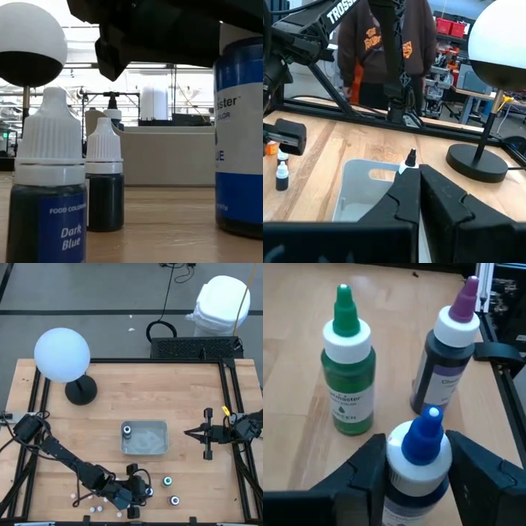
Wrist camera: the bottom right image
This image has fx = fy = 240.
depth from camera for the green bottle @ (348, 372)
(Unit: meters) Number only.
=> 0.145
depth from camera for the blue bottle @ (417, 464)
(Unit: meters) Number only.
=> 0.086
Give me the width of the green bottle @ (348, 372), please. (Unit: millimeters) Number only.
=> 34
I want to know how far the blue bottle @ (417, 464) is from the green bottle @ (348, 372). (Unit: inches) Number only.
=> 3.1
